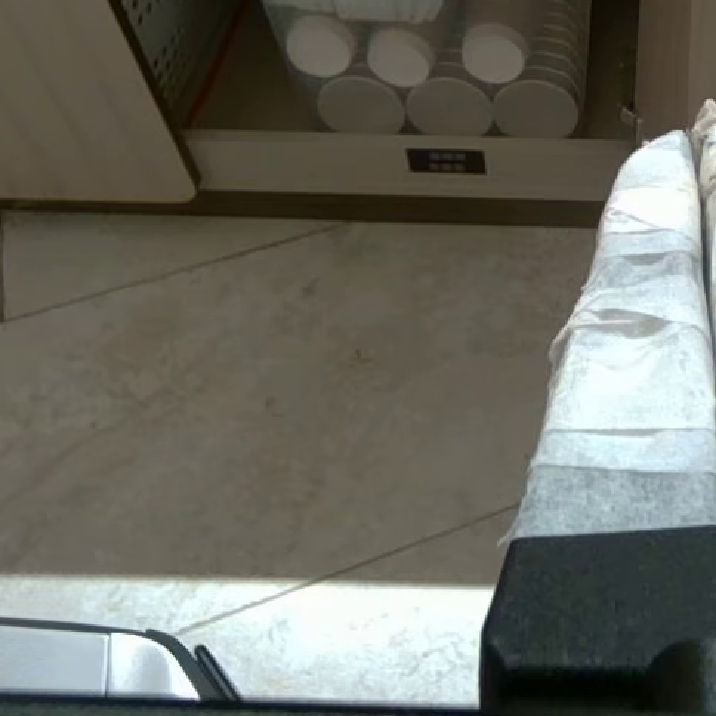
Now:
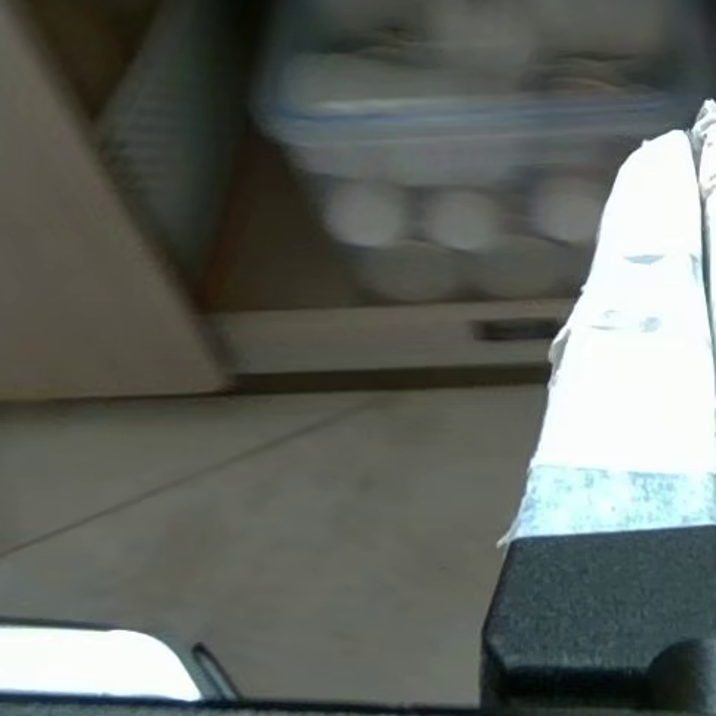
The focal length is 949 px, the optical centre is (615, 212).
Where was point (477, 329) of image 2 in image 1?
[411, 159]
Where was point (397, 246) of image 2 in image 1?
[344, 79]
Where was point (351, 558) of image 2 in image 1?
[291, 345]
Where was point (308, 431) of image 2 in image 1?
[267, 247]
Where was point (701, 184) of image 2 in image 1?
on the gripper
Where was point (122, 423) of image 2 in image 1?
[110, 231]
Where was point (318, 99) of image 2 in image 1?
out of view
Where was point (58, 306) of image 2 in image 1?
[57, 102]
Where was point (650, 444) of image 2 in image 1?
on the gripper
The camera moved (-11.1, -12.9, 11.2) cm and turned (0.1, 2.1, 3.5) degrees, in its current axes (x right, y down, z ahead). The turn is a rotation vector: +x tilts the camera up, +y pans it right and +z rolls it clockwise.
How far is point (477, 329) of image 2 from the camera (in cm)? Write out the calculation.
Match in image 1: (411, 159)
Lens distortion: small
With the camera's turn undone = (411, 159) rotated by (-0.1, -2.1, -3.5) degrees = (372, 174)
Parallax in y = 174 - 329 = -155 px
Pixels from centre = 174 - 212 = -38 px
Depth = (focal length × move down - pixels from centre × move ahead) / parallax = (949 × (-12.9) - (-38) × 11.2) / (-155) = (-12242.1 - (-425.6)) / (-155) = -11816.5 / (-155) = 76.2 cm
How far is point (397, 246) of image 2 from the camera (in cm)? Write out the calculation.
Match in image 1: (344, 79)
Lens distortion: small
With the camera's turn undone = (344, 79) rotated by (-0.1, -2.1, -3.5) degrees = (298, 97)
Parallax in y = 97 - 246 = -149 px
Pixels from centre = 97 - 212 = -115 px
Depth = (focal length × move down - pixels from centre × move ahead) / parallax = (949 × (-12.9) - (-115) × 11.2) / (-149) = (-12242.1 - (-1288)) / (-149) = -10954.1 / (-149) = 73.5 cm
